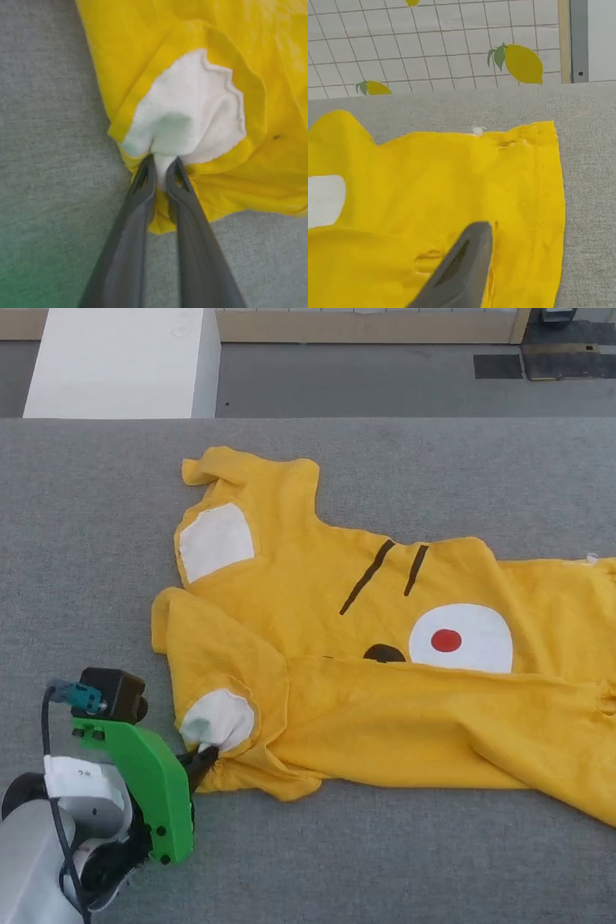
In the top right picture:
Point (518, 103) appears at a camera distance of 14.0 inches.
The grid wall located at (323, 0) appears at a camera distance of 35.2 inches.
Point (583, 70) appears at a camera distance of 39.0 inches.
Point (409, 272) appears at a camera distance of 7.5 inches.
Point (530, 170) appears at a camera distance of 9.6 inches.
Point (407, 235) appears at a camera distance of 8.4 inches.
